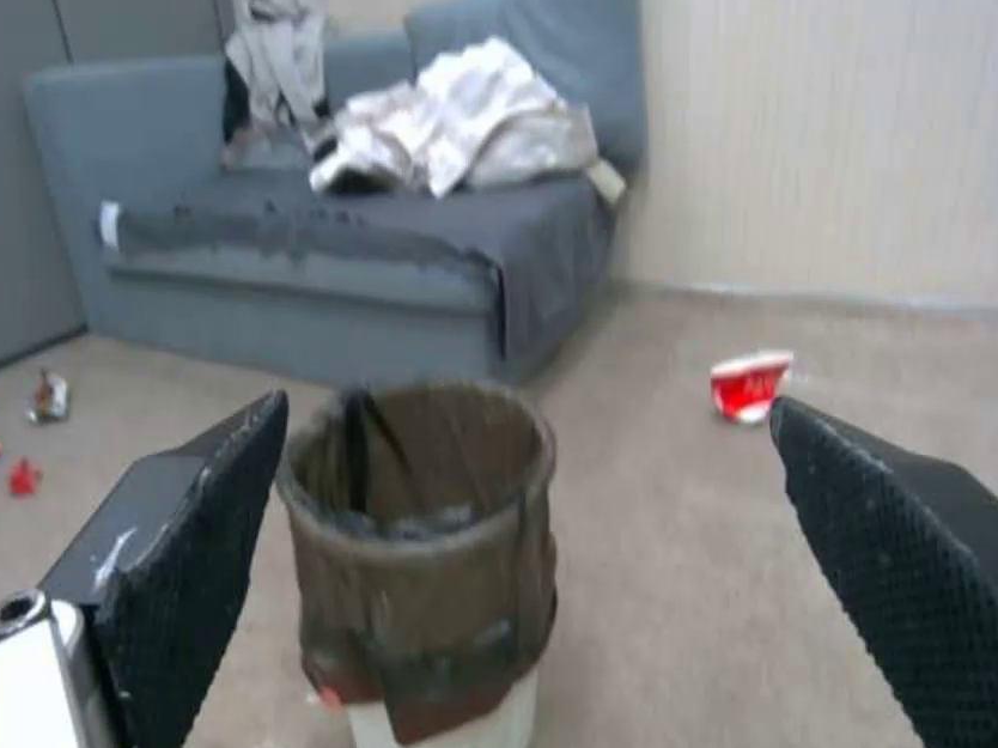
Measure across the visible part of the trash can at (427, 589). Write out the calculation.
True span: about 22.4 cm
Endpoints: (299, 591), (554, 589)
Apparent span = sqrt((554 - 299)^2 + (591 - 589)^2) = 255 px
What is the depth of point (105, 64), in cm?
177.5
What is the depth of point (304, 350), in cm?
135.0
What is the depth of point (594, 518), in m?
0.902
